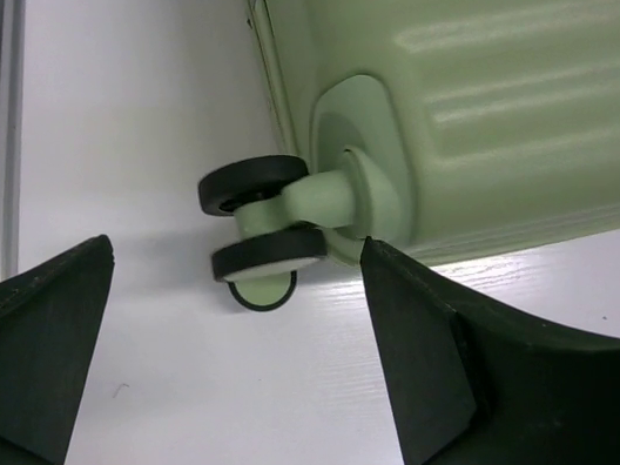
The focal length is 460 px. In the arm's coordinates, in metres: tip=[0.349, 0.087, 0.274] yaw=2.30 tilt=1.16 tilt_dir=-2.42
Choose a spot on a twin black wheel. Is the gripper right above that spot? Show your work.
Twin black wheel: at (288, 250)
Where the gripper would land: (244, 296)
Error right in the picture ≈ 0.022 m
Error up in the picture ≈ 0.008 m
Picture right, in the arm's axes = (cos(yaw), sin(yaw)) = (cos(2.30), sin(2.30)) = (-0.666, 0.746)
Picture up, in the arm's axes = (-sin(yaw), cos(yaw)) = (-0.746, -0.666)
Move = error right × picture right + error up × picture up = 0.022 × (-0.666, 0.746) + 0.008 × (-0.746, -0.666) = (-0.021, 0.011) m
Target = tip + move = (0.349, 0.087) + (-0.021, 0.011) = (0.328, 0.098) m
Length of the move = √((-0.021)² + 0.011²) = 0.024 m
Lined up (within 0.02 m)? 0.024 ≥ 0.02, so no
